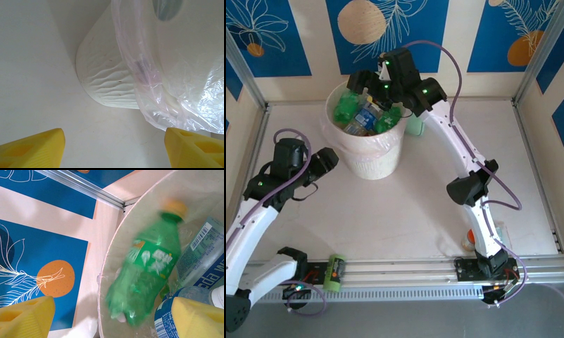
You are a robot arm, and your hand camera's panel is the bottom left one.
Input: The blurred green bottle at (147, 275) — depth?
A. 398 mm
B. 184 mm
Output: B
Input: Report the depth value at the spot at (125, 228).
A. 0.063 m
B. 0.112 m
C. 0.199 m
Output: C
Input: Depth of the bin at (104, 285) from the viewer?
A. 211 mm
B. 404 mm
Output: A
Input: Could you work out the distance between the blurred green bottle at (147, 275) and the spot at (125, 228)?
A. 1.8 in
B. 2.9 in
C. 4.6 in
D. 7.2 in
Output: B
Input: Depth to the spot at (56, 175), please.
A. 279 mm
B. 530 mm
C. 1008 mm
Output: B
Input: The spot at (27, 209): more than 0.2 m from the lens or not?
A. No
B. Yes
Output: B
